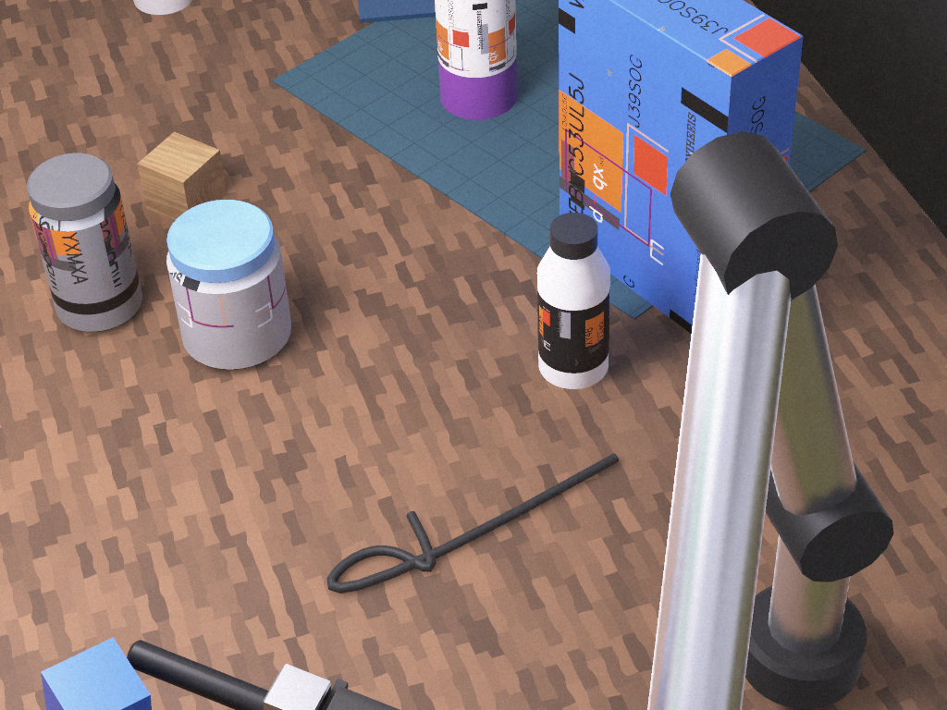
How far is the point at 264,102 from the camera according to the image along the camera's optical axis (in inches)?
57.95

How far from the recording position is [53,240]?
4.040ft

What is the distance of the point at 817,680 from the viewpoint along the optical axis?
1034 millimetres

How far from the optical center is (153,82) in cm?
149.5

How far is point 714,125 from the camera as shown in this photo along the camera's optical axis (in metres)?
1.14

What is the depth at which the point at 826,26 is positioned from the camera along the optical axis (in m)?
2.14

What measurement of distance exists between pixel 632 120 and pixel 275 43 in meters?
0.43

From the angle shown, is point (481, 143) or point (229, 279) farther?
point (481, 143)

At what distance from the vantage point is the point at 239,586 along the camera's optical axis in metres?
1.13

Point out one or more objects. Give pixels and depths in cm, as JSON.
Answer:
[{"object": "cube", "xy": [181, 176], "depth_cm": 134.4}]

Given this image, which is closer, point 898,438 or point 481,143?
point 898,438

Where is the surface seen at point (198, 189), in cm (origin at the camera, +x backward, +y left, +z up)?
(-135.9, 19.9, 11.9)

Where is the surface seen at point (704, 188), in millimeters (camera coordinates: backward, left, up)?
(-809, -99, 72)

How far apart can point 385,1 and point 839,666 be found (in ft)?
2.45

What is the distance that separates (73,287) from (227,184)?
0.610 feet

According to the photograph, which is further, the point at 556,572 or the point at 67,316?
the point at 67,316

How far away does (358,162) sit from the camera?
1.42 meters

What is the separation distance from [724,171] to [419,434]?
0.45 metres
